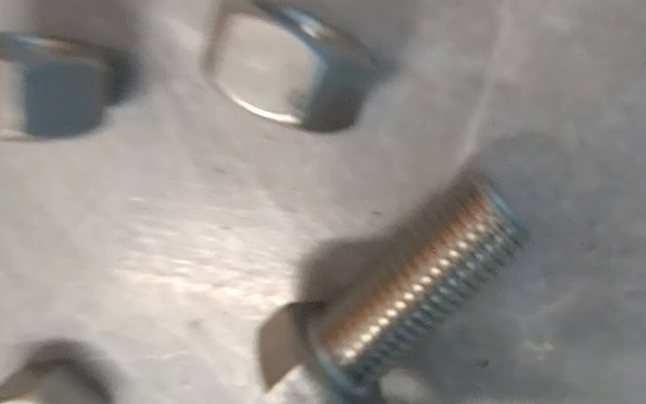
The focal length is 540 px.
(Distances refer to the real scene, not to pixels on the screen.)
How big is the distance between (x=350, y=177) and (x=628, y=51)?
52 millimetres

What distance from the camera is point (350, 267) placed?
4.21 inches

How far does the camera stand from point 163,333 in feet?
0.402

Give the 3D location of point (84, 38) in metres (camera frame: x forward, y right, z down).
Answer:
(0.106, -0.044, -0.029)

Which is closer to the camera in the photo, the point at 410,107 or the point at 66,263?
the point at 410,107

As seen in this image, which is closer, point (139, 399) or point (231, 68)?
point (231, 68)

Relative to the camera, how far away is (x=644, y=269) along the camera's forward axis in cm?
9.3

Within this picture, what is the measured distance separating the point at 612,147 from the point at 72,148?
103 millimetres

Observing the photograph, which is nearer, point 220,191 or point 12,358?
point 220,191

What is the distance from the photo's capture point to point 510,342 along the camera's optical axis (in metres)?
0.103

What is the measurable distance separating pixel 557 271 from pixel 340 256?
41mm

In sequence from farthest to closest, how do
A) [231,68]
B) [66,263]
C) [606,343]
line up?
[66,263] → [606,343] → [231,68]

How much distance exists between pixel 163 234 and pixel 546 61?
80mm

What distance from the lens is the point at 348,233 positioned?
0.344 ft

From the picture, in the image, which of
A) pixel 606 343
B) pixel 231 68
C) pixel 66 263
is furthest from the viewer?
pixel 66 263

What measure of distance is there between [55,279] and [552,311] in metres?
0.105

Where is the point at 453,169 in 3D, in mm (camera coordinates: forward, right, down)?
(96, 24, -6)

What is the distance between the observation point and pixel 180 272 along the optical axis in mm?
117

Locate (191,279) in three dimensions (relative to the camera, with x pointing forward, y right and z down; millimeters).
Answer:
(117, -27, 15)

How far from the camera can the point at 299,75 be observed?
75 mm

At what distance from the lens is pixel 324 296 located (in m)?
0.110

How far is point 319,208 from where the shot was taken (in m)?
0.105
